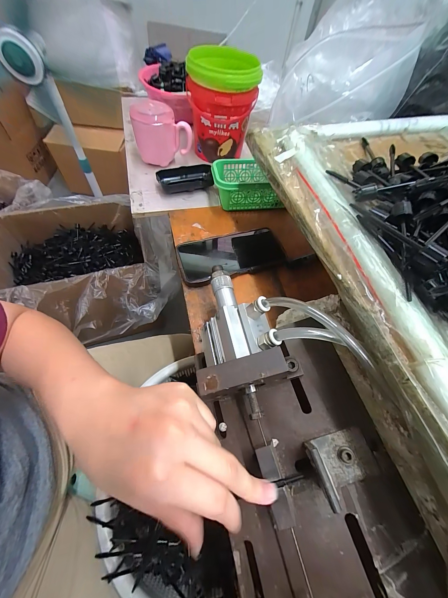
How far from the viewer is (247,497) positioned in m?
0.154

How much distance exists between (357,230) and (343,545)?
0.246 metres

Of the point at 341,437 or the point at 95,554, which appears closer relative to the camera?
the point at 341,437

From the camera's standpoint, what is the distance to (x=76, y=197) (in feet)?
2.659

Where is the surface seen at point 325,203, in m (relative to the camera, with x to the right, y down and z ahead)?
(0.099, -0.093, 0.220)

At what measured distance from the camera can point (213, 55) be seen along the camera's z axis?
429 mm

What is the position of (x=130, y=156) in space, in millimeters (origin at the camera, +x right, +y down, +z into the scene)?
(-203, -310, 489)

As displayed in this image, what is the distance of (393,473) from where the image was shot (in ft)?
0.602

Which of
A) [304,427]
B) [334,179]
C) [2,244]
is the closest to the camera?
[304,427]

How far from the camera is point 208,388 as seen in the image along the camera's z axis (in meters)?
0.174

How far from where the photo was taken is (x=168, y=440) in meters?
0.129

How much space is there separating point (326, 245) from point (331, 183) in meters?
0.082

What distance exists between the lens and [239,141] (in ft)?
1.554

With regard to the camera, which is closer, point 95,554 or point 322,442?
point 322,442

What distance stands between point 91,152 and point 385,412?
1752mm

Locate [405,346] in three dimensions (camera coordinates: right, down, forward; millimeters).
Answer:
(121, 32, 150)

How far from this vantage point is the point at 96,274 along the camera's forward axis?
0.628m

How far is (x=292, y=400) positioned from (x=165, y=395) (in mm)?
128

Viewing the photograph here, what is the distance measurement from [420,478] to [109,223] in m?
0.995

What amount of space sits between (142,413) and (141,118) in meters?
0.471

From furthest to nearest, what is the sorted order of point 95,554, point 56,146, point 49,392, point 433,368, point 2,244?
point 56,146
point 2,244
point 95,554
point 49,392
point 433,368

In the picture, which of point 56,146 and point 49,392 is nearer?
point 49,392

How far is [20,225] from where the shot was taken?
75.6cm
